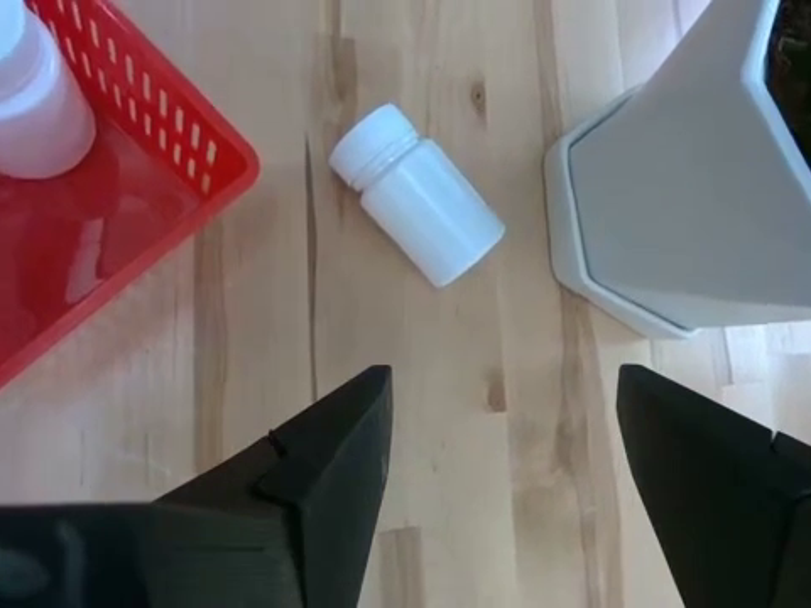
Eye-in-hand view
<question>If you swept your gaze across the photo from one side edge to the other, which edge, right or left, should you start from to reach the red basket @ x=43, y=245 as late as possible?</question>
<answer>Right</answer>
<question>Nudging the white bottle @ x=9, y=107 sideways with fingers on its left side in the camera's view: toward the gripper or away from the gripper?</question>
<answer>Toward the gripper</answer>
